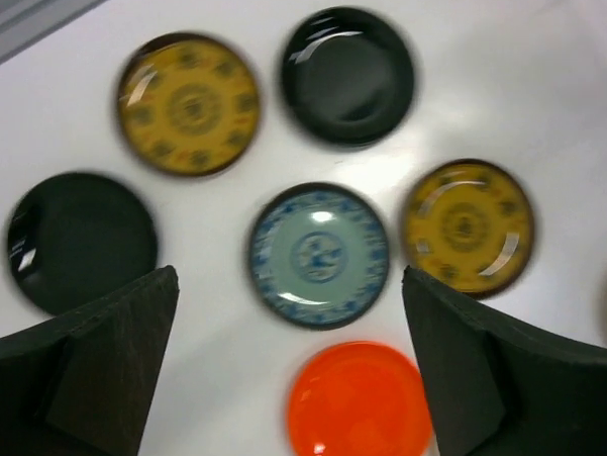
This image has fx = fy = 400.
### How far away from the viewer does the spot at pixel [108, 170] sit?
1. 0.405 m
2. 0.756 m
1. 0.405 m

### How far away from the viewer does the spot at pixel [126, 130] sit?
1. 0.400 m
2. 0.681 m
1. 0.400 m

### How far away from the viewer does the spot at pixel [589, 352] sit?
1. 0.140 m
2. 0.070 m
2. 0.070 m

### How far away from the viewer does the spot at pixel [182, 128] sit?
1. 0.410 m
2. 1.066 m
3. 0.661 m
1. 0.410 m

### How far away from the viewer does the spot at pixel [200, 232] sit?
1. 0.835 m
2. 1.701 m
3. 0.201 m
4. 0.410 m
4. 0.410 m

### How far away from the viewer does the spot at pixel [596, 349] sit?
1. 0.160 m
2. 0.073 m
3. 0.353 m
2. 0.073 m

